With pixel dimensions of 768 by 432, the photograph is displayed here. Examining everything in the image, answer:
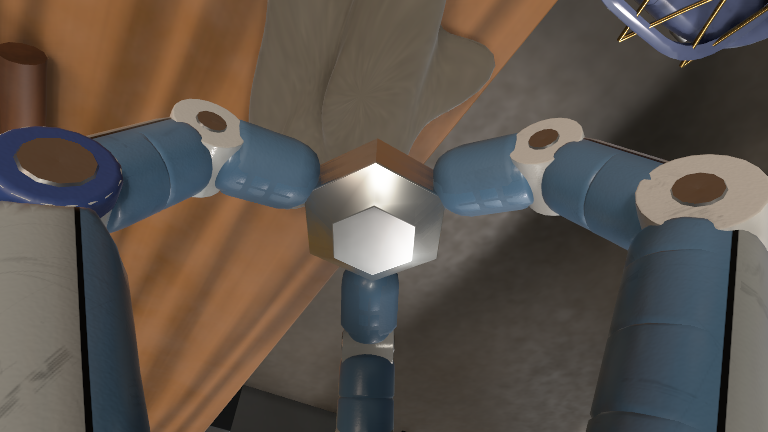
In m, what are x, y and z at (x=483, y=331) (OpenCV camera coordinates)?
(0.389, 0.452, 1.720)

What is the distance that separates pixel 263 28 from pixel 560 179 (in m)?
0.228

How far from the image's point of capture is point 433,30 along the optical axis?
0.246m

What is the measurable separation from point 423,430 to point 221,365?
6.646 ft

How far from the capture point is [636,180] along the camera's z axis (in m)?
0.076

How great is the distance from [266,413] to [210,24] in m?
2.003

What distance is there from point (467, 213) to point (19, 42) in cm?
30.7

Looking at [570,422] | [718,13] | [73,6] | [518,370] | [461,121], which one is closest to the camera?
[73,6]

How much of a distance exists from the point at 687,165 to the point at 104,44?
1.015 feet

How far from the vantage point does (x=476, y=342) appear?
5.793ft

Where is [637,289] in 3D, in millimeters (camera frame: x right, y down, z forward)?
(36, 11, 63)

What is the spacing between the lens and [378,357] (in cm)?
13.7

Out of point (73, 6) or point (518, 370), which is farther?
point (518, 370)

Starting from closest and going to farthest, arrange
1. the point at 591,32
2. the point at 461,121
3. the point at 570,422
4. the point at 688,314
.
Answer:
1. the point at 688,314
2. the point at 591,32
3. the point at 461,121
4. the point at 570,422

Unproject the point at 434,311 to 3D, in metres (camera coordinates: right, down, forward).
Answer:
(0.189, 0.358, 1.645)

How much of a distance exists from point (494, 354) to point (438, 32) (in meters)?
1.755

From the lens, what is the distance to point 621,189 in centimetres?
7.8

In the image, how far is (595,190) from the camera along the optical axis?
82 mm

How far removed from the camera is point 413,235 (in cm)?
11.2

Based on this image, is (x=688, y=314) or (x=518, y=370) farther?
(x=518, y=370)

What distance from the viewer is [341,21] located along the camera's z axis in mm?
248

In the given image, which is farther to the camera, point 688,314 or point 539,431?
point 539,431

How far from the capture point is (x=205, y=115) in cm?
9.7
